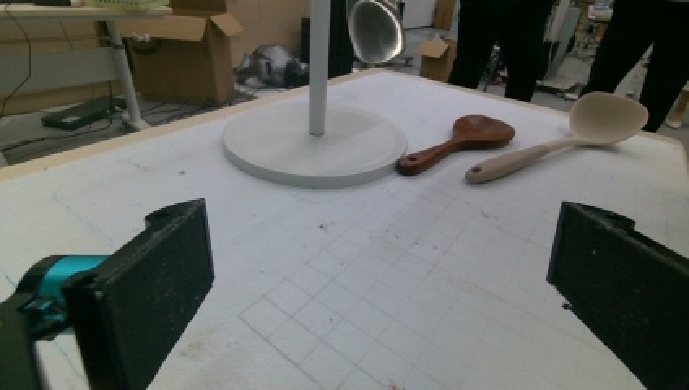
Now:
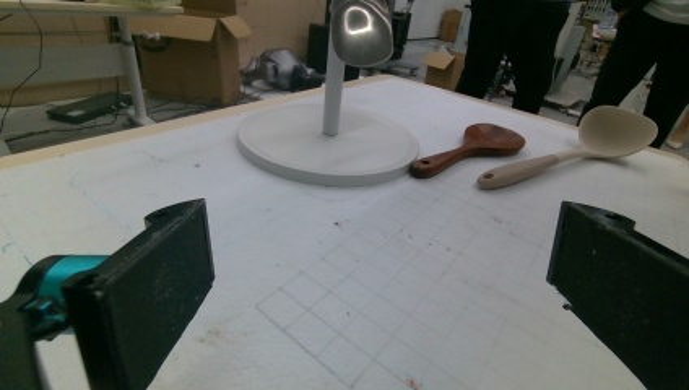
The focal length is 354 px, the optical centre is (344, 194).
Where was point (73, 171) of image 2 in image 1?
[57, 184]
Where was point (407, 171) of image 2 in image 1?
[394, 168]
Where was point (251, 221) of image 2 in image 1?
[235, 228]
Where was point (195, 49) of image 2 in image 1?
[187, 49]
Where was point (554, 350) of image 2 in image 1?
[540, 347]
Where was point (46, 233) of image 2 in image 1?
[28, 250]
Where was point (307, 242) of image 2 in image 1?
[292, 247]
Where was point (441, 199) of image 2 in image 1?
[428, 195]
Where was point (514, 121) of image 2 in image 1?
[505, 110]
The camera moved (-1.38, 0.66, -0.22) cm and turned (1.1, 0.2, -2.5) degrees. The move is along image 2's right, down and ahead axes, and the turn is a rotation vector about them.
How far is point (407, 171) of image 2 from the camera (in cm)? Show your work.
Same point in image 1: (394, 168)
Lens distortion: small
With the camera's turn undone = (394, 168) rotated by (-1.1, -0.2, 2.5) degrees = (394, 177)
Parallax in x = 394 - 407 = -13 px
Pixels from centre = 394 - 344 = 50 px
Depth = (focal length * move right - pixels from centre * move ahead) / parallax = (354 * (-1.38) - 50 * (-0.22)) / (-13) = (-488.52 - (-11)) / (-13) = -477.52 / (-13) = 36.7 cm
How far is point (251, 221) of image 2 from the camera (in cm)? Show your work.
Same point in image 1: (235, 228)
Lens distortion: small
With the camera's turn undone = (235, 228) rotated by (-1.1, -0.2, 2.5) degrees = (232, 230)
Parallax in x = 232 - 251 = -19 px
Pixels from centre = 232 - 344 = -112 px
Depth = (focal length * move right - pixels from centre * move ahead) / parallax = (354 * (-1.38) - (-112) * (-0.22)) / (-19) = (-488.52 - 24.64) / (-19) = -513.16 / (-19) = 27.0 cm
